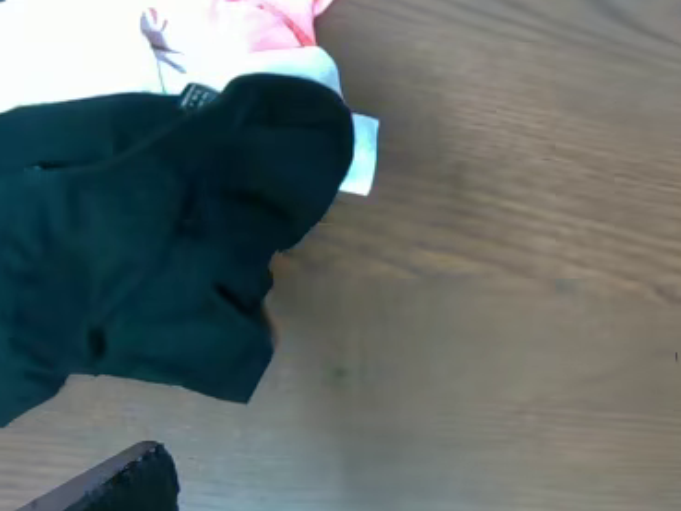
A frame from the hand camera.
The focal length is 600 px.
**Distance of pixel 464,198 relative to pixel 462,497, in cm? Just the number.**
18.9

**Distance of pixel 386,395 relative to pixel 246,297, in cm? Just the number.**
10.0

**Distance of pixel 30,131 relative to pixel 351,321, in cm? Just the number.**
19.5

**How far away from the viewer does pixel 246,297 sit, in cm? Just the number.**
34.7

